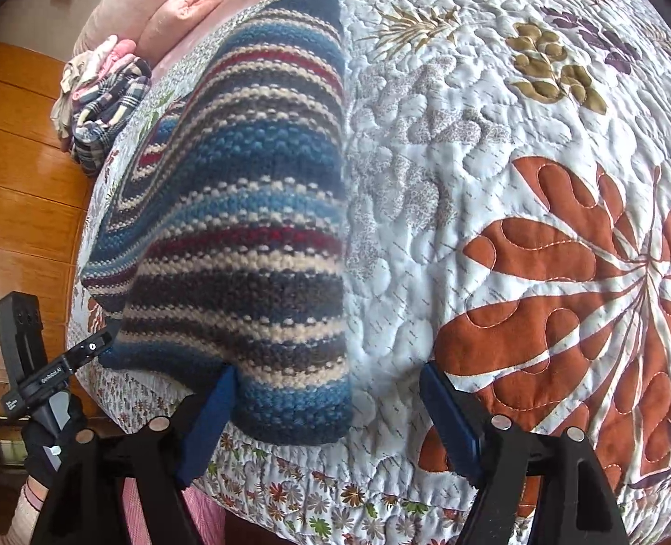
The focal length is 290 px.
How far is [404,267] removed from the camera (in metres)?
0.128

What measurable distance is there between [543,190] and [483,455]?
10.8 centimetres

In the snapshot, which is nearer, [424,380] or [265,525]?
[424,380]

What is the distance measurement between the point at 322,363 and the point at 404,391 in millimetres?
44

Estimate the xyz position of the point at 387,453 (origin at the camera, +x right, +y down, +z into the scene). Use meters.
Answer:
(0.024, 0.082, 0.110)

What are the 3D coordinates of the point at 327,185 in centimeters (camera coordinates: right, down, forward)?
(-0.3, -3.2, 10.1)

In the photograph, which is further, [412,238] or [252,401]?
[412,238]

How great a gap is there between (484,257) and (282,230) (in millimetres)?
81

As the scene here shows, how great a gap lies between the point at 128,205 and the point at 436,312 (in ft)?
0.785

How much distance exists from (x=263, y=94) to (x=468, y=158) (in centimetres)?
9.7

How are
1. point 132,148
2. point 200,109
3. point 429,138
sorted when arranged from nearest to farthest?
1. point 200,109
2. point 429,138
3. point 132,148

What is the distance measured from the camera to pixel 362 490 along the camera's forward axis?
110 millimetres

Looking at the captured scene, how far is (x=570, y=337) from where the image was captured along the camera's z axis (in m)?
0.082

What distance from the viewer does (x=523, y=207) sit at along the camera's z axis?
10.3cm

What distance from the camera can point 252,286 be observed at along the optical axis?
0.093 m

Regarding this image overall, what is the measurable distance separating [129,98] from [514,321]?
89.4 cm

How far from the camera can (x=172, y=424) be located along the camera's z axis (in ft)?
0.218

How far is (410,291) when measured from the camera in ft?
0.407

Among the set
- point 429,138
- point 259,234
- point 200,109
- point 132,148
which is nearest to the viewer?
point 259,234

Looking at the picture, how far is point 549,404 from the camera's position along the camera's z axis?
0.079 metres

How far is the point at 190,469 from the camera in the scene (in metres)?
0.058

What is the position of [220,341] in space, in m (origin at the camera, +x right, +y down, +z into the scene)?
(-0.047, 0.028, 0.108)

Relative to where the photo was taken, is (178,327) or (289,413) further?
(178,327)
